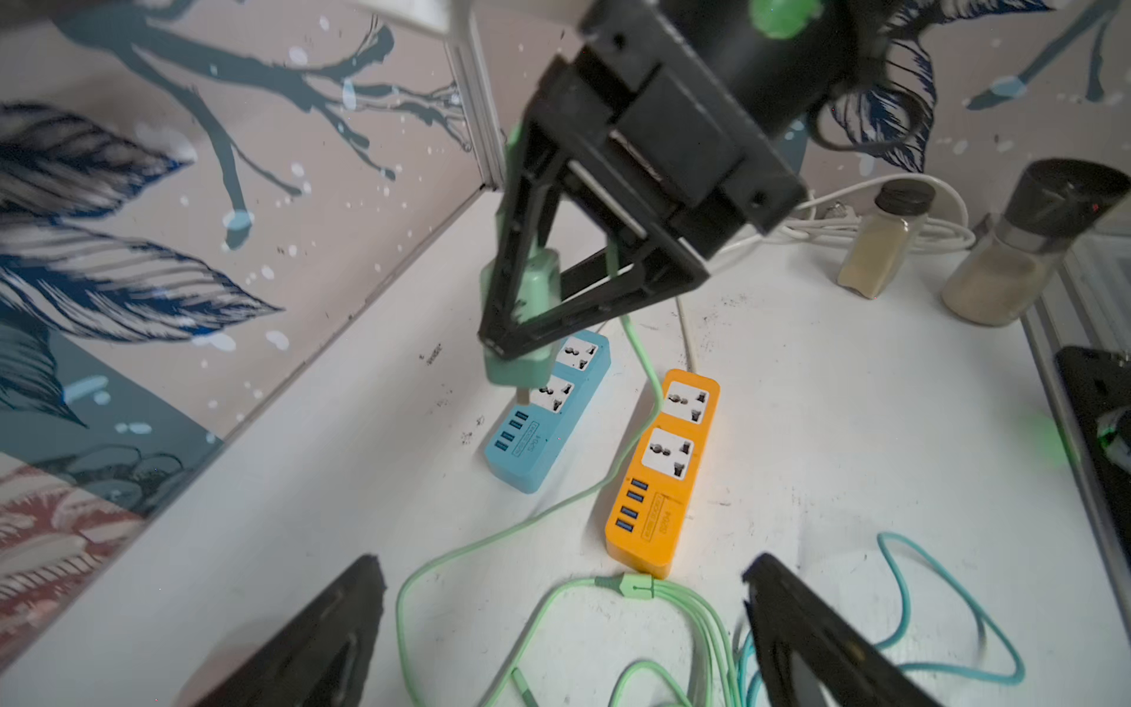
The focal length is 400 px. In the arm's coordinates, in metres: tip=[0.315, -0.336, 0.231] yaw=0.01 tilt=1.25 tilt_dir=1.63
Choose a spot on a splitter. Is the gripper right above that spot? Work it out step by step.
Splitter: at (634, 587)
Spot straight below the gripper: (616, 688)
Offset right in the picture ≈ 0.019 m
Offset up in the picture ≈ 0.051 m
Picture right, in the arm's axes = (cos(yaw), sin(yaw)) = (cos(0.01), sin(0.01)) = (1.000, 0.010)
Picture up, in the arm's axes = (-sin(yaw), cos(yaw)) = (-0.010, 1.000)
Move = offset right * picture right + offset up * picture up = 0.019 * (1.000, 0.010) + 0.051 * (-0.010, 1.000) = (0.018, 0.051) m
New position = tip + move = (0.315, -0.336) + (0.018, 0.051) = (0.333, -0.285) m
Distance to move = sqrt(0.018^2 + 0.051^2) = 0.054 m
Lined up (within 0.02 m)? 0.054 >= 0.02, so no
